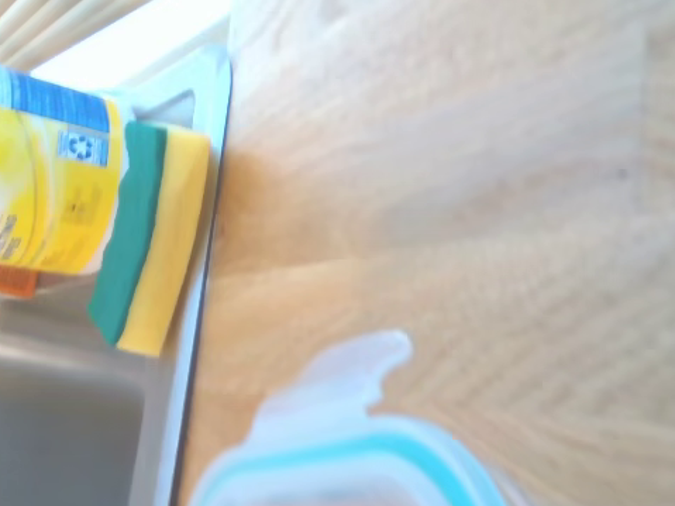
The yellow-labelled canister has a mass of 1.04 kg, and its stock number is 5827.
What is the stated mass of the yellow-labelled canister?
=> The stated mass of the yellow-labelled canister is 1.04 kg.
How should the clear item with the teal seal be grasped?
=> Gently, by its rigid rim.
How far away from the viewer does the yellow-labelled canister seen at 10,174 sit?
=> Around 0.457 m.
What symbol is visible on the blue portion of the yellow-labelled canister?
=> It bears a recycling symbol made of arrows.
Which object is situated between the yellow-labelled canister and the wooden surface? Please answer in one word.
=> Sponge
